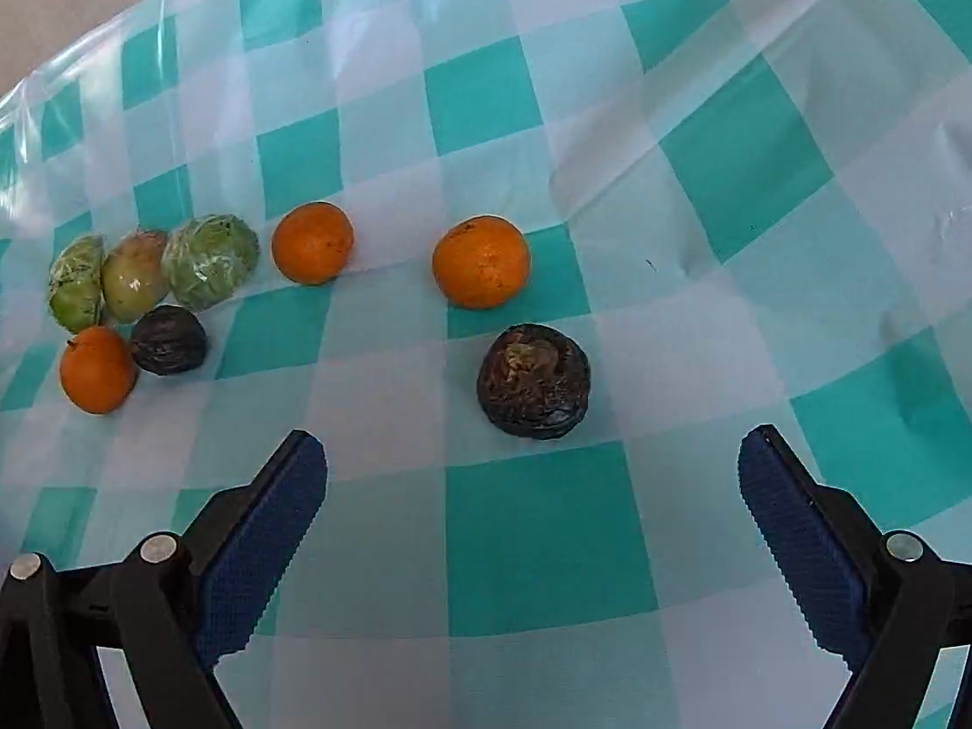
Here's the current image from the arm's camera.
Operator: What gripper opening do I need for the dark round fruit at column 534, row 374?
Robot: ~3.5 cm
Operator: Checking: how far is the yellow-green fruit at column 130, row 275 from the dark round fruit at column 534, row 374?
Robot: ~25.7 cm
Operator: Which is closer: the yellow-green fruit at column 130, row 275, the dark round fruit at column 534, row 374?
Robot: the dark round fruit
